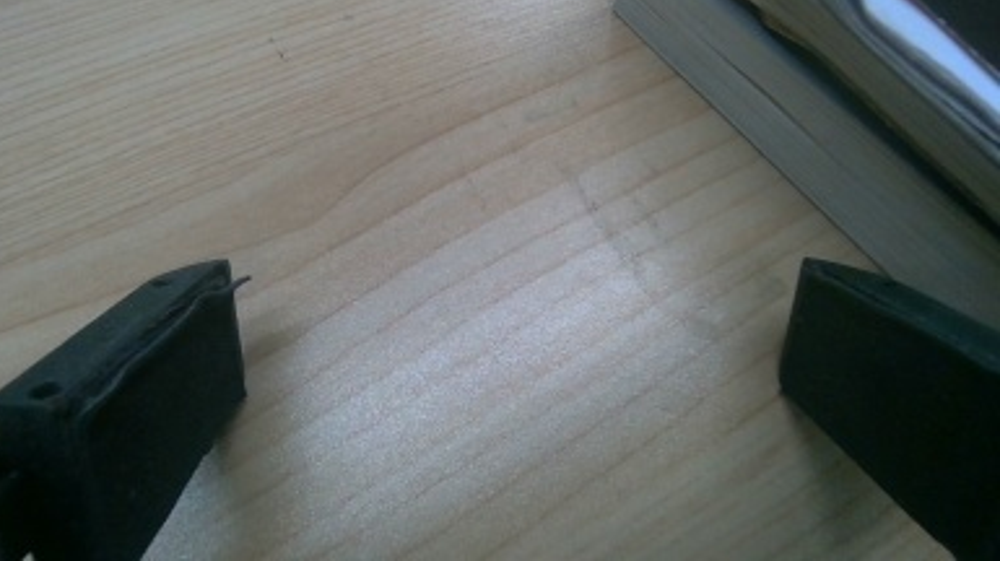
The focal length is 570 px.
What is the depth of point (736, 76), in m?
0.11
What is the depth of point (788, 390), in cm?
9.4
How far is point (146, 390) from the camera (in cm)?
6.4
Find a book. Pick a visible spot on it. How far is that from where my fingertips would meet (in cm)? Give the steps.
Where the fingertips would meet: at (498, 287), depth ≈ 11.4 cm
Book: at (910, 222), depth ≈ 9.5 cm
Ahead = object depth - fingertip depth = 9.5 - 11.4 = -1.9 cm
Right of the fingertips ≈ 6.9 cm
Down from the fingertips ≈ -1.2 cm
Straight-line distance = √(ahead² + right² + down²) = √((-1.9)² + 6.9² + (-1.2)²) = 7.3 cm
